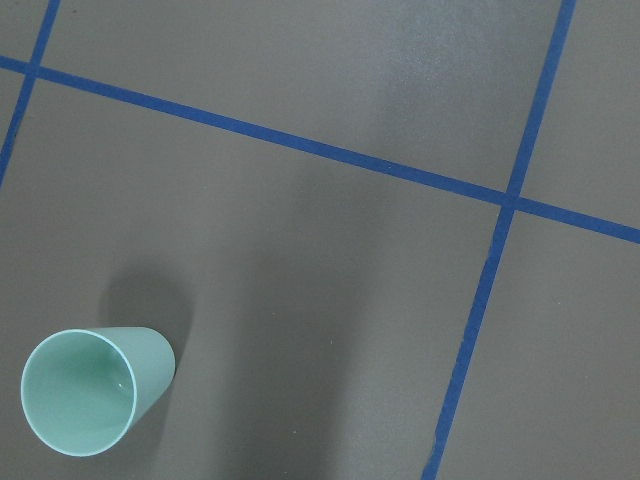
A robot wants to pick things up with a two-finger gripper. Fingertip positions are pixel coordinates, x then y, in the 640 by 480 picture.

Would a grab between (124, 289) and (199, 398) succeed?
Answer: No

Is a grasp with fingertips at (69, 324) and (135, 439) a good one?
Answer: Yes

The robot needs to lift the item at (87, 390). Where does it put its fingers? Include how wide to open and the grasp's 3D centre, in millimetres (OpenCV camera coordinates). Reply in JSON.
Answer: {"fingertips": [[77, 319], [128, 442]], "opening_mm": 90, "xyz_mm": [-147, 97, 312]}

